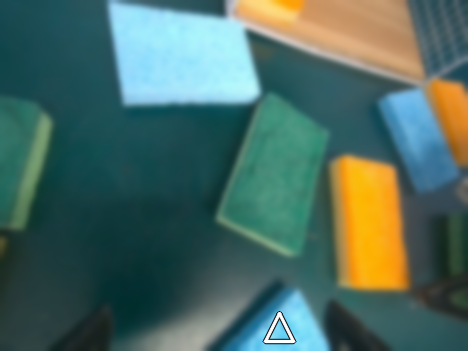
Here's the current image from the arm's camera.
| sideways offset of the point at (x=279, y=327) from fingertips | right: 1.7 inches |
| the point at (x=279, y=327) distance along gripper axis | 1.1 inches |
